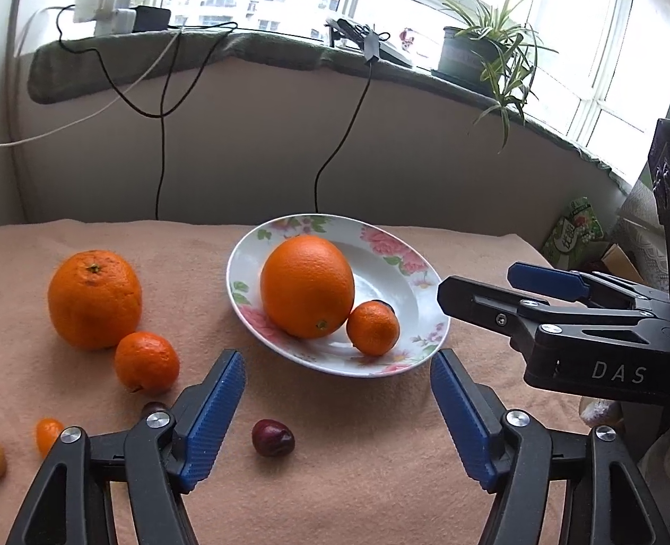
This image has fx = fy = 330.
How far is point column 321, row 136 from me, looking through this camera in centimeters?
around 42.6 centimeters
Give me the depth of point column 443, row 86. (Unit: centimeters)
around 42.7 centimeters
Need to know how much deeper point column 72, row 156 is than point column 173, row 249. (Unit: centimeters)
around 5.2 centimeters
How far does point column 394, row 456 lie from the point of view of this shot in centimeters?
around 17.5 centimeters
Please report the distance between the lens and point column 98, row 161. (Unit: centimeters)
around 34.2 centimeters
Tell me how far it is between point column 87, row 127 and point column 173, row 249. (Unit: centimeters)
around 25.4 centimeters
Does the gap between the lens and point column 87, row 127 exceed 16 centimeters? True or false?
true
